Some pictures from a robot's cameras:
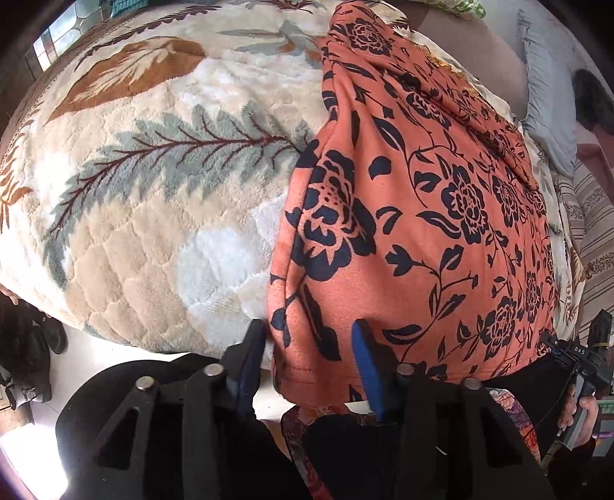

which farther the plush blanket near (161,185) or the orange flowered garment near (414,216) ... the orange flowered garment
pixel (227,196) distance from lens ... 12.1 cm
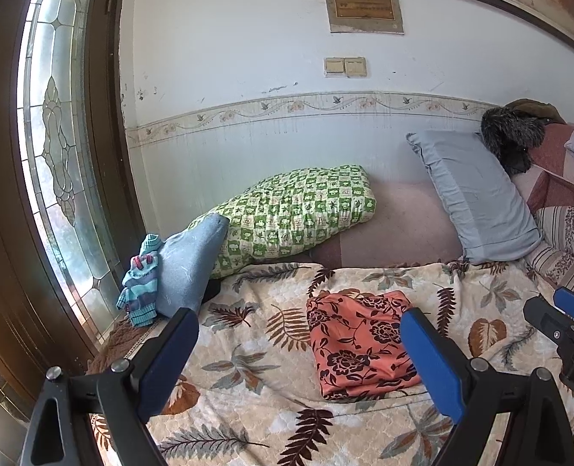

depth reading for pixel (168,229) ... 132.5 cm
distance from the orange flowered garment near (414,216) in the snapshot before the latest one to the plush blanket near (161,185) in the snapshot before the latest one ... 16.1 cm
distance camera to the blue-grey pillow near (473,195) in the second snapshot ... 72.0 cm
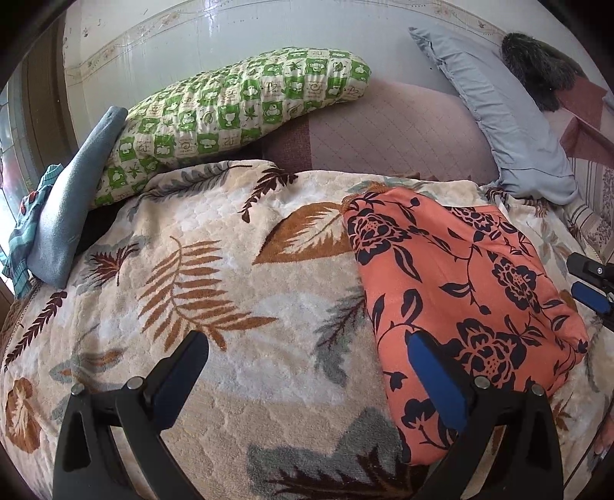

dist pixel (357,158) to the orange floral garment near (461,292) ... 36.7 cm
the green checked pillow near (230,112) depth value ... 31.2 cm
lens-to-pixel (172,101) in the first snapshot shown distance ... 11.7 cm
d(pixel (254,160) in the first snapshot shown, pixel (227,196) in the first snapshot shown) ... 2.8 cm
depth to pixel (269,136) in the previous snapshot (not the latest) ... 107.1 cm
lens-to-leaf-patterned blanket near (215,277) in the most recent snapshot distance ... 24.0 cm
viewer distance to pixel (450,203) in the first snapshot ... 15.9 cm
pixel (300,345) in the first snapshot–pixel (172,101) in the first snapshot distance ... 18.2 cm
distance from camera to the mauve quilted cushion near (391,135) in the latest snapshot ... 40.9 cm
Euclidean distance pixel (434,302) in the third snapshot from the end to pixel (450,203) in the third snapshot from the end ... 8.1 cm
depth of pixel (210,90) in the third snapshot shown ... 30.4 cm
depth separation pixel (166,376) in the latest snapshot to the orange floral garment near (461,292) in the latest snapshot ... 9.4 cm
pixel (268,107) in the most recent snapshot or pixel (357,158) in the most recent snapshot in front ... pixel (268,107) in the most recent snapshot
